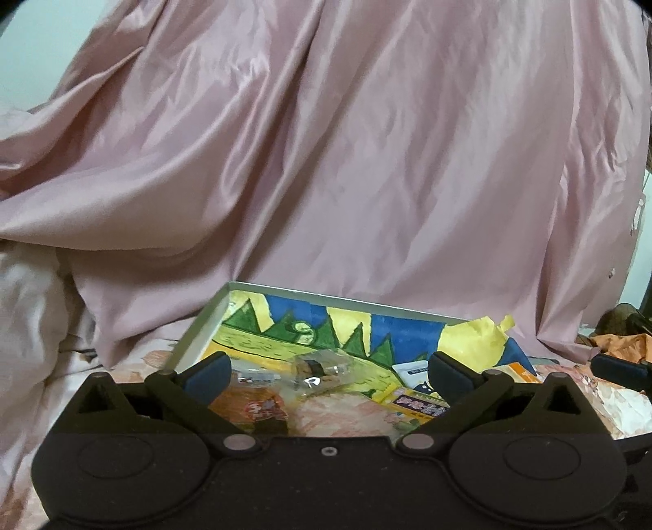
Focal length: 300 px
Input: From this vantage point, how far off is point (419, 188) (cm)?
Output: 42.0 cm
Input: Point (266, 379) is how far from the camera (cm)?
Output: 22.7 cm
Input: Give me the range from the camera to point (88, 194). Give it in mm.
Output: 181 mm
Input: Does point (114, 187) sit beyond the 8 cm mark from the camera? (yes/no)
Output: Yes
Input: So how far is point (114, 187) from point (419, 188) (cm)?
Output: 38.5 cm
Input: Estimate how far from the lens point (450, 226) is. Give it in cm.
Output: 42.5 cm
